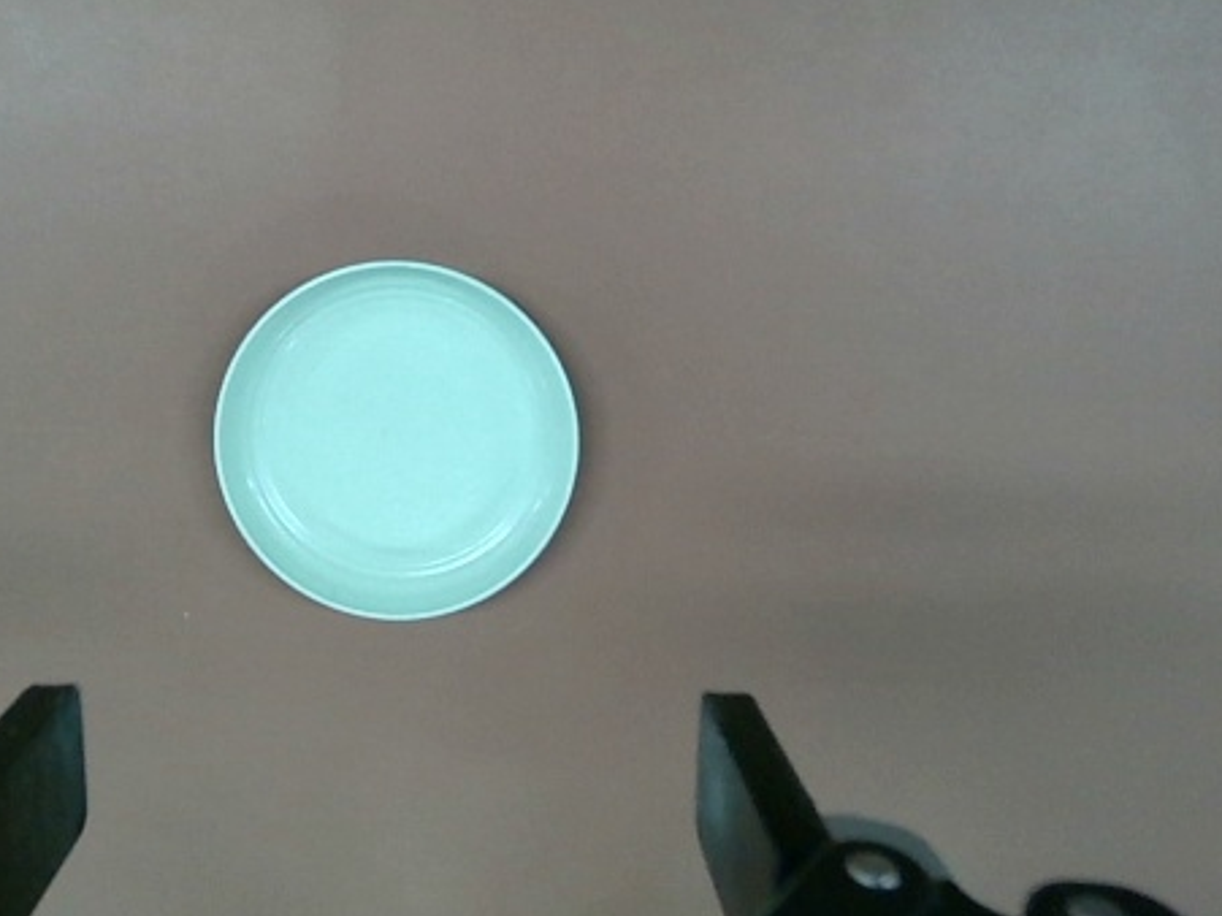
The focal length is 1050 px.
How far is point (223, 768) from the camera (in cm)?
62.3
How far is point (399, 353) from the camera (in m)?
0.585
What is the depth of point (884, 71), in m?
0.564
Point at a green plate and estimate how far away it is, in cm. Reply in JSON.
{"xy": [399, 440], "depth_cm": 59.2}
